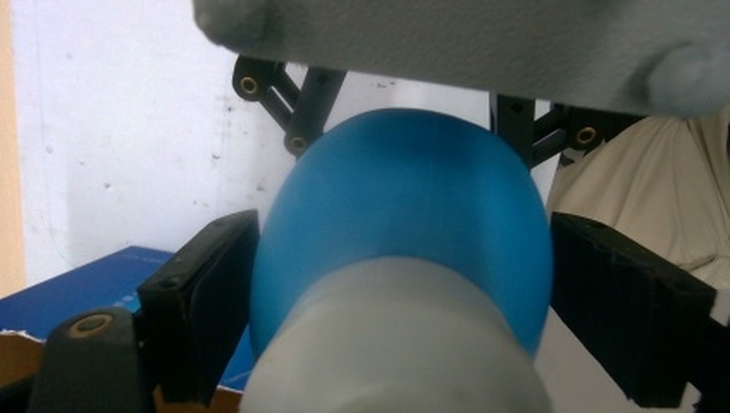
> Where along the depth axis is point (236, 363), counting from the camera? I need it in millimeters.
Roughly 230 millimeters
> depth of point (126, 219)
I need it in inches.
Roughly 14.6 inches
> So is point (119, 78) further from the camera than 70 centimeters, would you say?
No
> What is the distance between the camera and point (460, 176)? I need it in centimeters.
Roughly 7.4 centimeters
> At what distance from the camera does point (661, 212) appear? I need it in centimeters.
Roughly 40.3 centimeters
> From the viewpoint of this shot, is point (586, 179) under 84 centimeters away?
Yes
